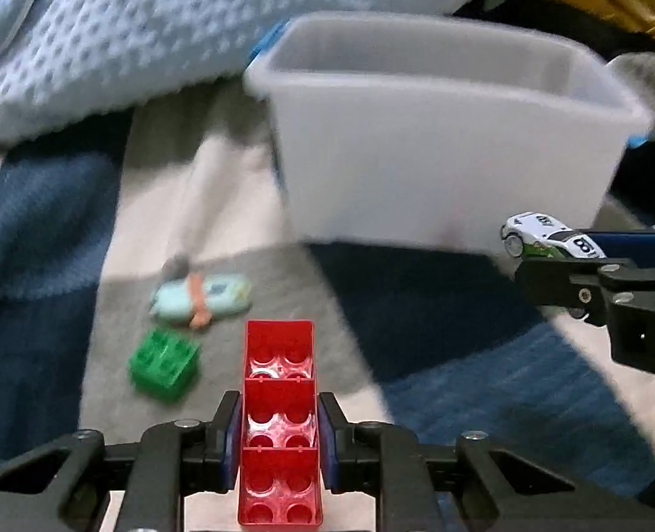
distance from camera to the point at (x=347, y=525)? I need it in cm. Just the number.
19.3
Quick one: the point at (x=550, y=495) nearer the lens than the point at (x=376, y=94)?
yep
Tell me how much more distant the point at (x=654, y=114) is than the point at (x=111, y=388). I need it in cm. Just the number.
10.1
